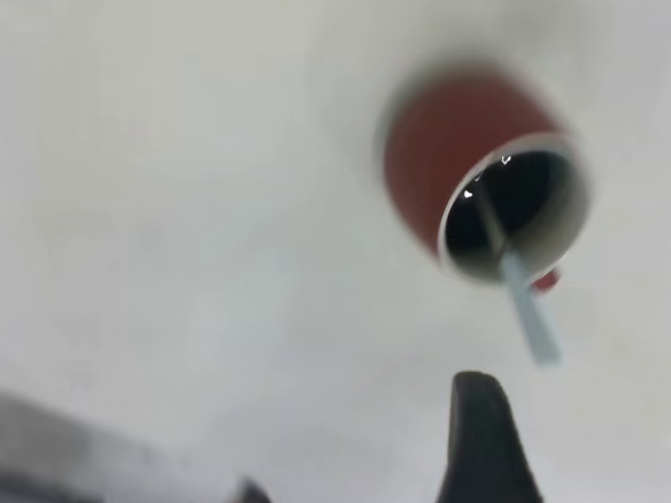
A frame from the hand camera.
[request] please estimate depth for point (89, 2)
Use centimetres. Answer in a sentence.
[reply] Measured from the camera, point (89, 2) is 33.5 centimetres away.
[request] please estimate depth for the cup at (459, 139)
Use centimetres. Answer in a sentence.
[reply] Measured from the camera, the cup at (459, 139) is 35.5 centimetres away.
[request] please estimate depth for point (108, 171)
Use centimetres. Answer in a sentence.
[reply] Measured from the camera, point (108, 171) is 38.1 centimetres away.
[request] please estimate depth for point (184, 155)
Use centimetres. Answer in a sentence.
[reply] Measured from the camera, point (184, 155) is 38.7 centimetres away.
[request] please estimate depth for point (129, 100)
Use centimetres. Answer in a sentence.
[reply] Measured from the camera, point (129, 100) is 36.4 centimetres away.
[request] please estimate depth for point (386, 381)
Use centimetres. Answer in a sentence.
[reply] Measured from the camera, point (386, 381) is 51.0 centimetres away.
